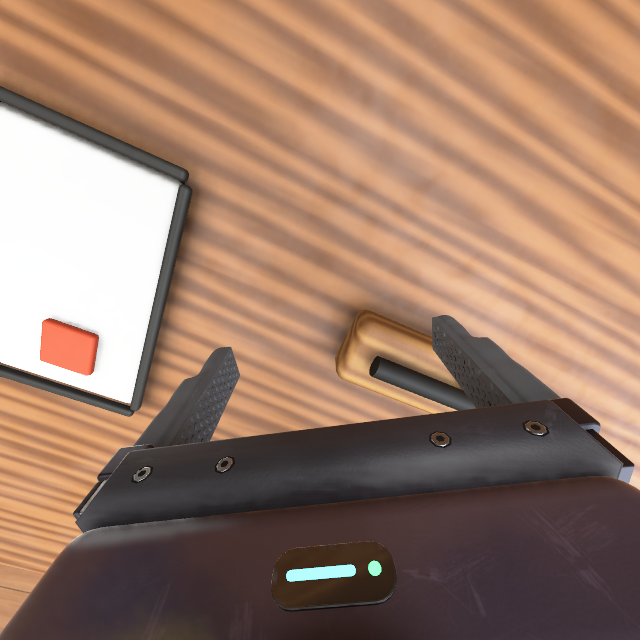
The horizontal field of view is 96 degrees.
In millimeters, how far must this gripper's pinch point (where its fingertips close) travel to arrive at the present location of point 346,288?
80

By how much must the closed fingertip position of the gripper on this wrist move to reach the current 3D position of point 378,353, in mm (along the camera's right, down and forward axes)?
(36, 9, 50)

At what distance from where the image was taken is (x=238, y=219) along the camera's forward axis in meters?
0.211

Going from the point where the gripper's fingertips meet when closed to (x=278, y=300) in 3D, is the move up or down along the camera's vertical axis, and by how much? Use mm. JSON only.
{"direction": "up", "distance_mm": 31}

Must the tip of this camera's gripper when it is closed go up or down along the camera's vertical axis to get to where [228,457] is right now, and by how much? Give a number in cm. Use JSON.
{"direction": "down", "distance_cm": 1.8}

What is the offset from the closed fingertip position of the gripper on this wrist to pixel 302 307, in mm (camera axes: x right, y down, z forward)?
(-21, -26, 73)

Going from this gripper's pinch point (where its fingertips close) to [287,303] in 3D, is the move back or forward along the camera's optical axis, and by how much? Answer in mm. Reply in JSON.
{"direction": "forward", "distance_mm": 72}

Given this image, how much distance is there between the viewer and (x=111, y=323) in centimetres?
23.0

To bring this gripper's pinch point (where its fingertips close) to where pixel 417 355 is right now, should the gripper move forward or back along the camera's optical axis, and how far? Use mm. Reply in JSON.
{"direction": "forward", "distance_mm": 50}

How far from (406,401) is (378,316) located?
72 millimetres

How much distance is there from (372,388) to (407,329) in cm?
5.3

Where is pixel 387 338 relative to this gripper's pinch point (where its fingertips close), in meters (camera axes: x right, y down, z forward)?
(0.042, -0.002, 0.045)

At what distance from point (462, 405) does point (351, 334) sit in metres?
0.096

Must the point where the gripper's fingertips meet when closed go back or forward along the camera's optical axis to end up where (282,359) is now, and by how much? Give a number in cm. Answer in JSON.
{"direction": "forward", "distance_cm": 9.2}

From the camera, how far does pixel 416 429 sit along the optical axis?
69mm

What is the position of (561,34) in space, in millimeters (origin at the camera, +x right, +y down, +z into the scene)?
(142, -168, 171)

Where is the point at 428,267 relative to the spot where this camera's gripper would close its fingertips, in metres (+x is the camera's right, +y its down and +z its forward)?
(0.077, -0.056, 0.060)

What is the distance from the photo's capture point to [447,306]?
0.235 m

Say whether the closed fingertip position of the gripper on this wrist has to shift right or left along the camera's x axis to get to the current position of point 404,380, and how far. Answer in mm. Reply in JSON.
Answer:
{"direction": "right", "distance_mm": 53}

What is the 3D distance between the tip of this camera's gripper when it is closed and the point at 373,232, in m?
0.100
